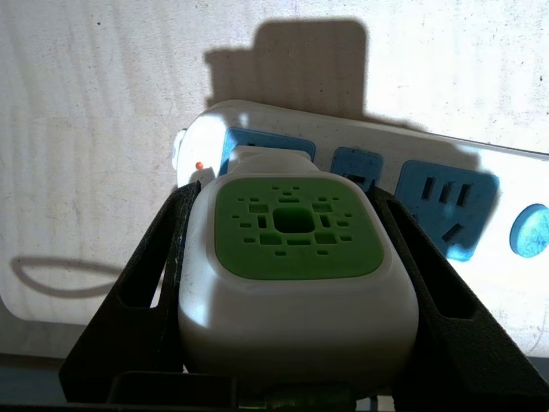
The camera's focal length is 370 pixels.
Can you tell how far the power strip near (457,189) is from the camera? ~17cm.
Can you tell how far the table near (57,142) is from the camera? ~18cm.
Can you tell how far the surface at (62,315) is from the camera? ~21cm.
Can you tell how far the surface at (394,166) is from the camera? ~16cm.
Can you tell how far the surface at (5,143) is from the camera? ~18cm.
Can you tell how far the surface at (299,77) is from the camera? ~16cm.
